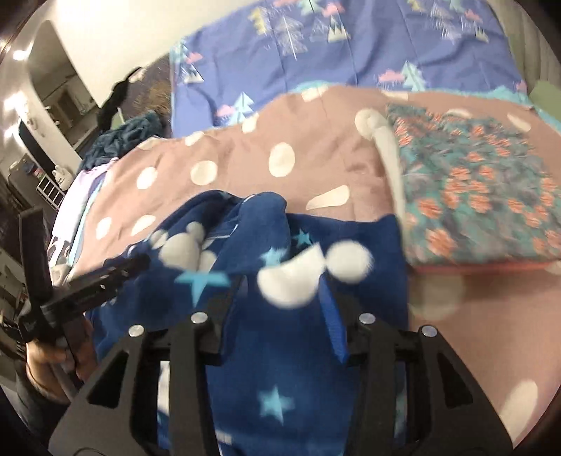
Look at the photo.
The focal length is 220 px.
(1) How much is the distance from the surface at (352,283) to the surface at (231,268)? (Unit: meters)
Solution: 0.109 m
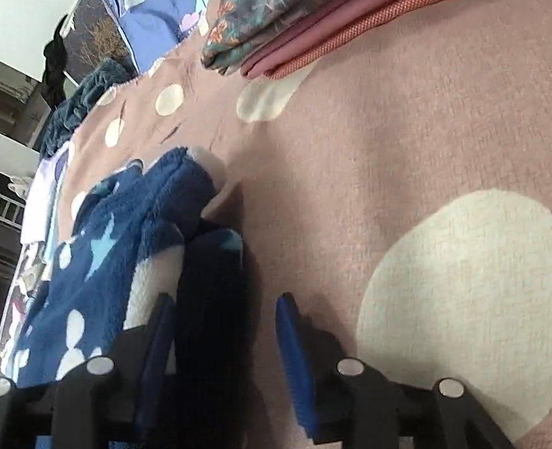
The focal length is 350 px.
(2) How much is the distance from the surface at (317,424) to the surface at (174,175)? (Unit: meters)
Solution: 0.117 m
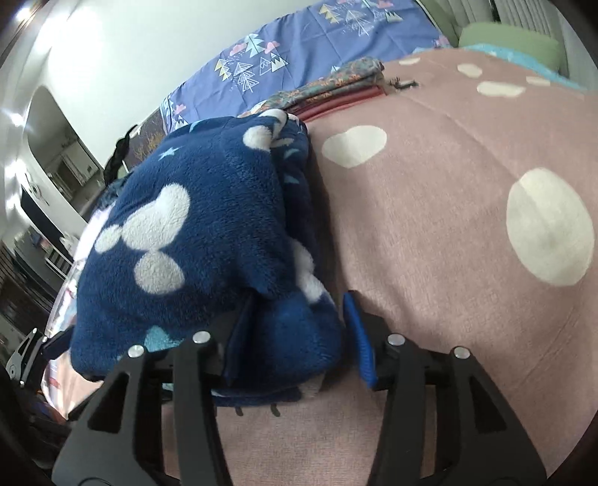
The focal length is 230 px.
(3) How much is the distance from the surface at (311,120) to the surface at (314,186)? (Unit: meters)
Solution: 0.192 m
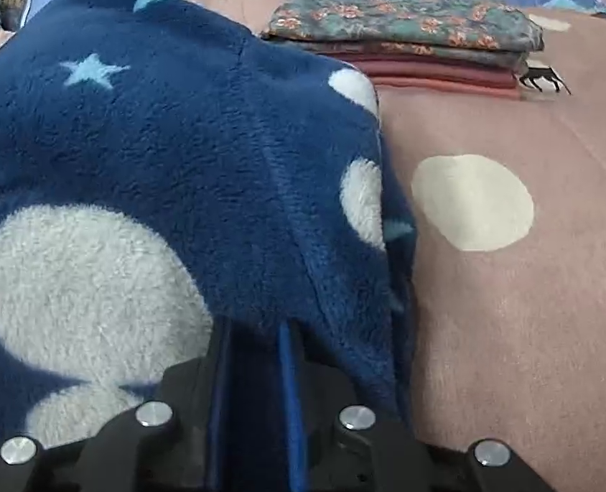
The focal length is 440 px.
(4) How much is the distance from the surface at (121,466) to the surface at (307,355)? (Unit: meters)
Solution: 0.062 m
